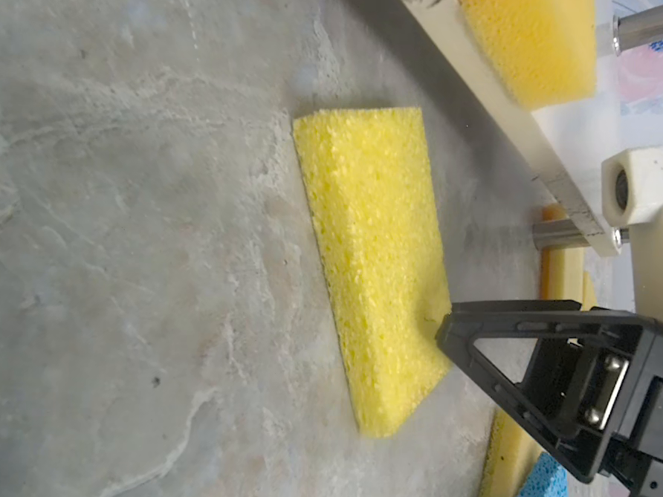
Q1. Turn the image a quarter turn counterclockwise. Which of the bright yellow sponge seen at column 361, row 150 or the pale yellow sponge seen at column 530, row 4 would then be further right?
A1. The bright yellow sponge

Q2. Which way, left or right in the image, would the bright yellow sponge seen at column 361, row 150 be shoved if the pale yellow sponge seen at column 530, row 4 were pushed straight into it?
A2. Left

